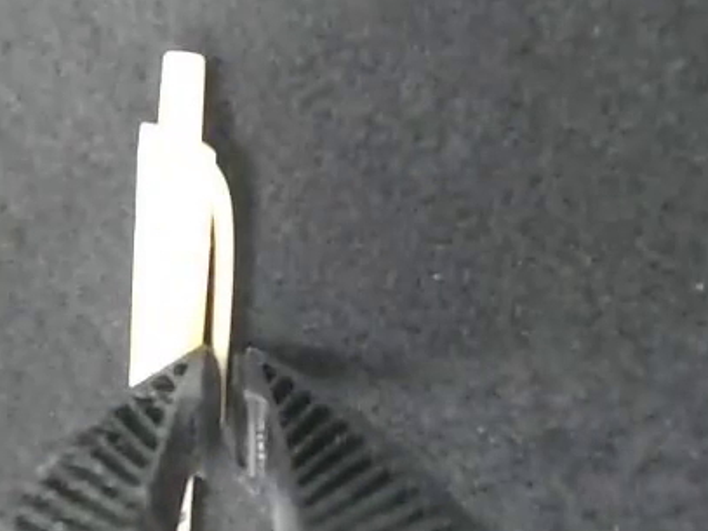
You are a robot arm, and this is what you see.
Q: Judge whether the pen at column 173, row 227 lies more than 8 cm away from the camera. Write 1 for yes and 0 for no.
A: 1
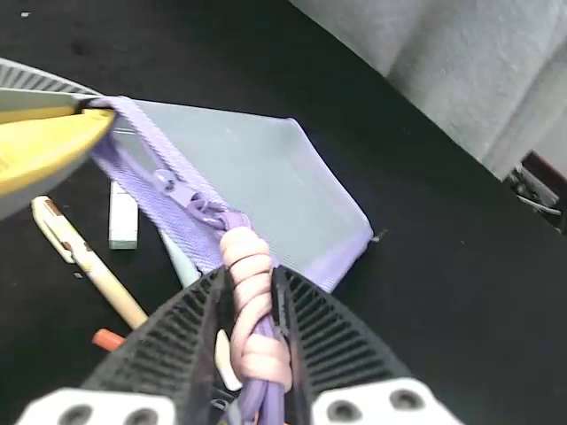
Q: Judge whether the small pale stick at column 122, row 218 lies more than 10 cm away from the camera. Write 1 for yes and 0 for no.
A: 1
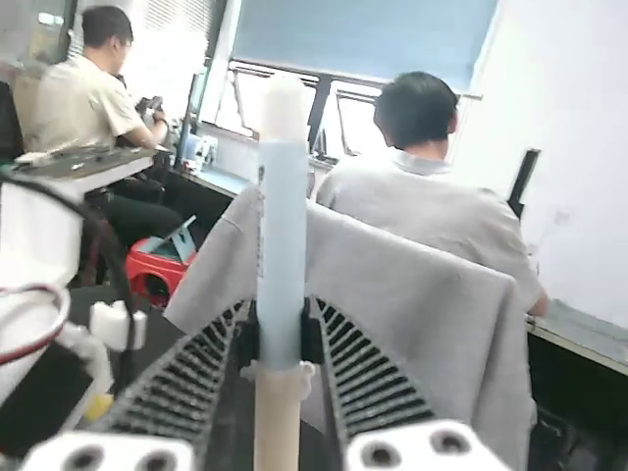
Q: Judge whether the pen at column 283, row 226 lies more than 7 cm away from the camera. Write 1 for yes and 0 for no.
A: 1
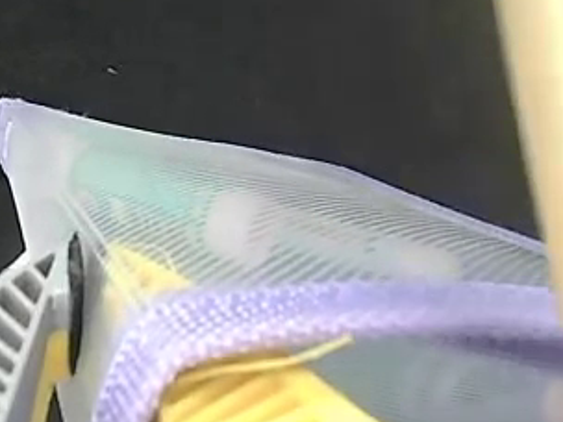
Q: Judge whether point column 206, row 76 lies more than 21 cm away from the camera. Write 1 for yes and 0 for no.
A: 1
